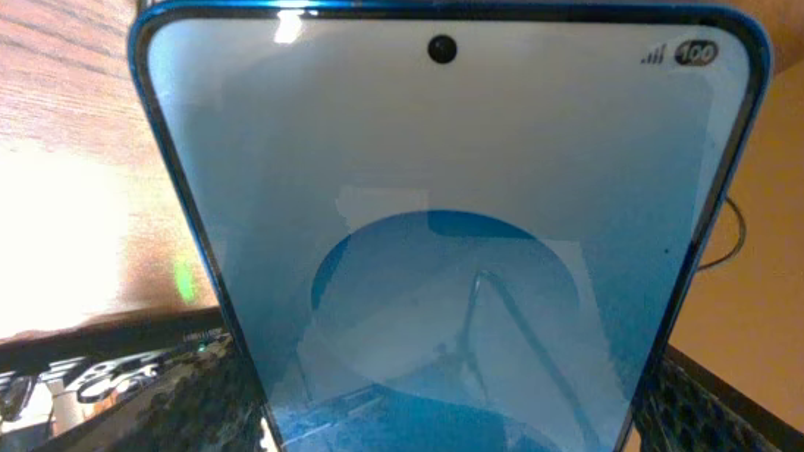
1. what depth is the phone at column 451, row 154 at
0.063 metres
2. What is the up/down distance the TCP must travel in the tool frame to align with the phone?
up 0.049 metres
